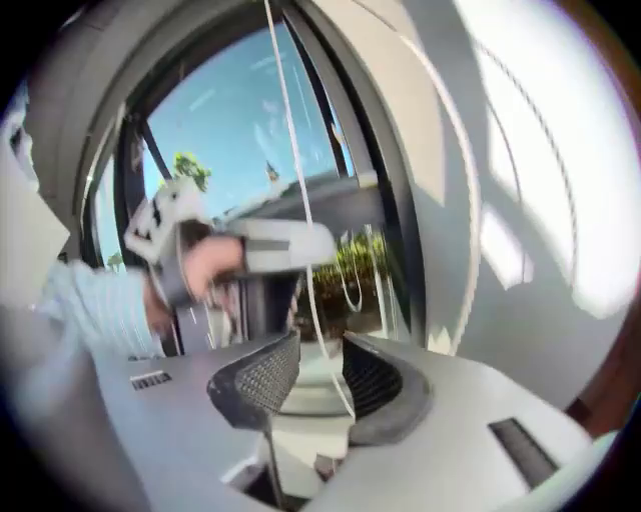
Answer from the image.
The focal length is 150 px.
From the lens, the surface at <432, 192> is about 0.155 metres away.
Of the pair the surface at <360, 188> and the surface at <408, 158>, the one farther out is the surface at <360, 188>.
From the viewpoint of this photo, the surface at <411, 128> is 0.142 metres away.
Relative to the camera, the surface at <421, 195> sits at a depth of 0.182 metres.
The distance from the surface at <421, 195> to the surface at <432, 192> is 0.028 metres.
